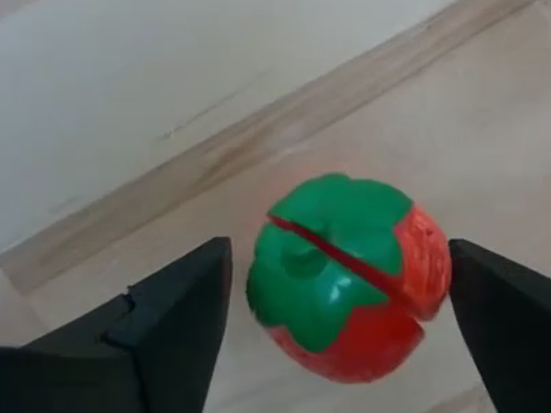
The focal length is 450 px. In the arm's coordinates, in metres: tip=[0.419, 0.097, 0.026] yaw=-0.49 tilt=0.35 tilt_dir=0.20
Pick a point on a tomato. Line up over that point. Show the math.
Tomato: pixel (350, 276)
Where the gripper would land: (341, 256)
Gap right in the picture ≈ -0.007 m (as if seen from straight overhead; perspective puts the point's pixel right of the landing spot)
Gap up in the picture ≈ 0.004 m
Picture right, in the arm's axes = (cos(yaw), sin(yaw)) = (cos(-0.49), sin(-0.49)) = (0.882, -0.471)
Picture up, in the arm's axes = (-sin(yaw), cos(yaw)) = (0.471, 0.882)
Move = gap right × picture right + gap up × picture up = -0.007 × (0.882, -0.471) + 0.004 × (0.471, 0.882) = (-0.004, 0.007) m
Target = tip + move = (0.419, 0.097) + (-0.004, 0.007) = (0.415, 0.104) m
Length of the move = √((-0.004)² + 0.007²) = 0.008 m
Lined up already (within 0.02 m)? 0.008 < 0.02, so yes
